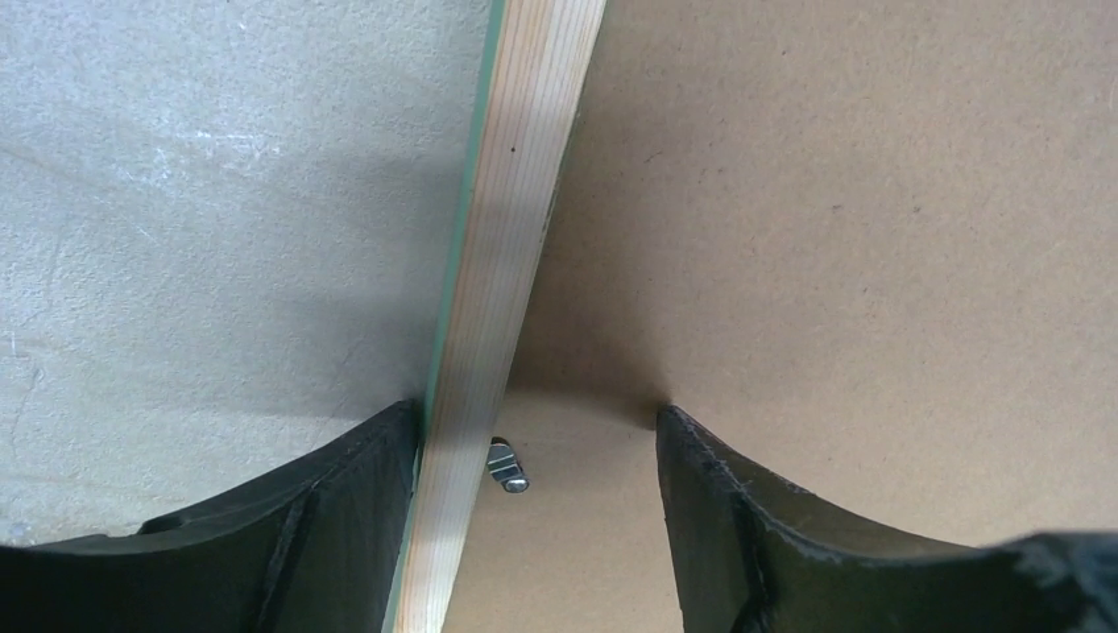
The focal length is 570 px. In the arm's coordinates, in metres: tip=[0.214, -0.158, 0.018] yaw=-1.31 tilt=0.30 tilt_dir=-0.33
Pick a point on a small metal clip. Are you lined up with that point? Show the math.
Small metal clip: pixel (505, 464)
Where the gripper would land: (523, 395)
Error right in the image ≈ -0.005 m
Error up in the image ≈ -0.027 m
Image right, in the arm's axes = (cos(yaw), sin(yaw)) = (cos(-1.31), sin(-1.31)) = (0.258, -0.966)
Image up, in the arm's axes = (-sin(yaw), cos(yaw)) = (0.966, 0.258)
Move = error right × image right + error up × image up = -0.005 × (0.258, -0.966) + (-0.027) × (0.966, 0.258) = (-0.027, -0.002) m
Target = tip + move = (0.214, -0.158) + (-0.027, -0.002) = (0.187, -0.160) m
Length of the move = √((-0.027)² + (-0.002)²) = 0.027 m
Lined up (within 0.02 m)? 0.027 ≥ 0.02, so no
